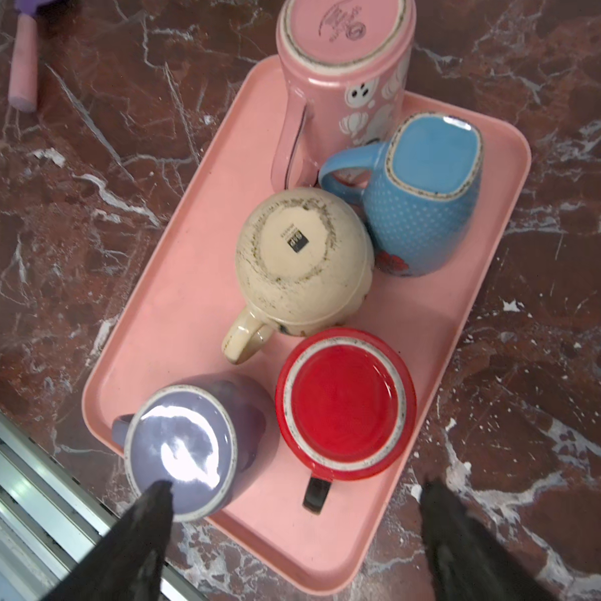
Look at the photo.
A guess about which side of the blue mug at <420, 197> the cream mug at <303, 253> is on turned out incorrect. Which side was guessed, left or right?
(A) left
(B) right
(B) right
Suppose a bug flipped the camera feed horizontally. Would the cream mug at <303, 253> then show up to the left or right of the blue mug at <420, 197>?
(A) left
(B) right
(B) right
